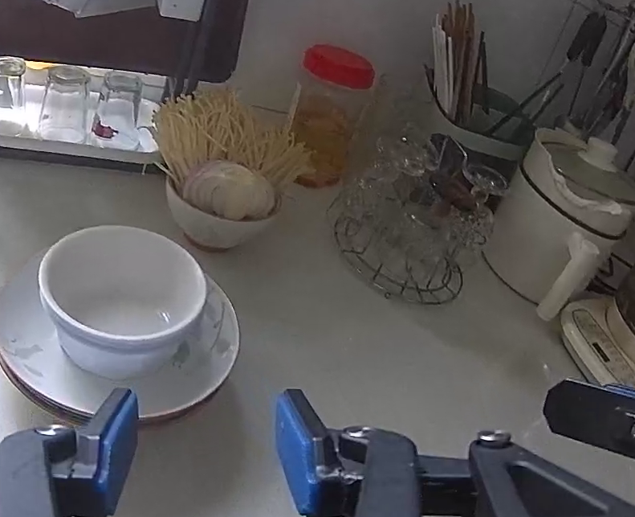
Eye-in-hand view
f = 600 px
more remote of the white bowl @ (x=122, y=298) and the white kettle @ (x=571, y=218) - the white kettle
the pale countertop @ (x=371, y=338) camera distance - 59.7 cm
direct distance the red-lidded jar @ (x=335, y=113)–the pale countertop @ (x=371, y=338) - 30.2 cm
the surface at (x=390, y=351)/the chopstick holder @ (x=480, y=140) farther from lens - the chopstick holder @ (x=480, y=140)
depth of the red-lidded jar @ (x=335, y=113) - 74.8 cm
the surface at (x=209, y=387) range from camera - 40.6 cm
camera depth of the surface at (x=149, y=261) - 46.1 cm
